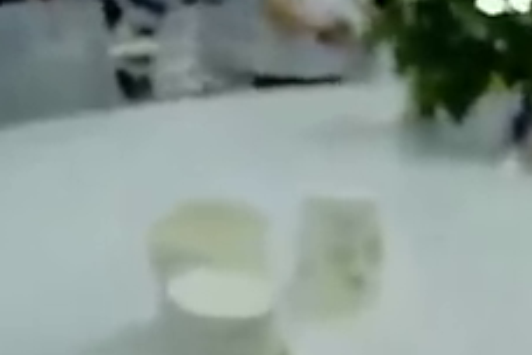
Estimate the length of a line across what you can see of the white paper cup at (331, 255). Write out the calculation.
True size ≈ 5.8 cm
Edges: (299, 255), (383, 255)
Size in pixels = 383 - 299 = 84 px
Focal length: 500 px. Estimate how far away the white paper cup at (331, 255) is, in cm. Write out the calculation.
Distance from the camera = focal length * true size / size in pixels = 500 * 5.8 / 84 = 34.5 cm
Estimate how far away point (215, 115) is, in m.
0.973
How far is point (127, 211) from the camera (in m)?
0.509
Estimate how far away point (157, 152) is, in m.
0.715
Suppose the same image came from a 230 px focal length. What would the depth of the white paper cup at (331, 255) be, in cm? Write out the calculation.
Distance from the camera = focal length * true size / size in pixels = 230 * 5.8 / 84 = 15.9 cm
